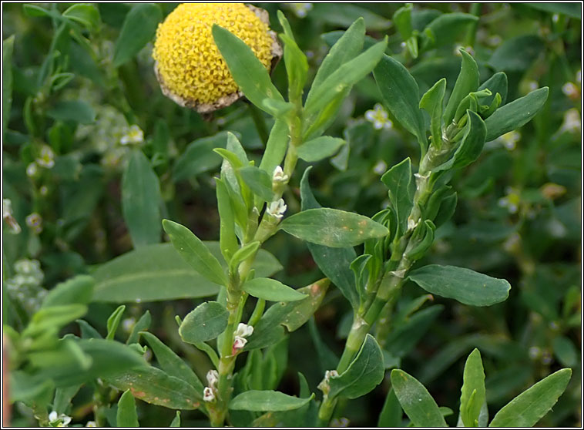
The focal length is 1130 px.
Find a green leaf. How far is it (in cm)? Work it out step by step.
Position in the image: (162, 274)
Endpoints: (96, 282), (280, 265)
Size in the image = √((280 − 96)² + (282 − 265)²) = 185 px
Real size ≈ 1.7 cm
Distance = focal length × real size ÷ size in the image = 1130 × 1.7 ÷ 185 = 10.4 cm
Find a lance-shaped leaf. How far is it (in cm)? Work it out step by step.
Position in the image: (331, 255)
Endpoints: (302, 176), (354, 307)
Size in the image = √((354 − 302)² + (307 − 176)²) = 141 px
Real size ≈ 1.1 cm
Distance = focal length × real size ÷ size in the image = 1130 × 1.1 ÷ 141 = 8.8 cm
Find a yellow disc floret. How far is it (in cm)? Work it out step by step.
Position in the image: (202, 55)
Endpoints: (163, 91), (254, 8)
Size in the image = √((254 − 163)² + (91 − 8)²) = 123 px
Real size ≈ 1.1 cm
Distance = focal length × real size ÷ size in the image = 1130 × 1.1 ÷ 123 = 10.1 cm
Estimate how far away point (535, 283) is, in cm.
12.1
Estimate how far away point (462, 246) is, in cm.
12.4
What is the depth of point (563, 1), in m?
0.109
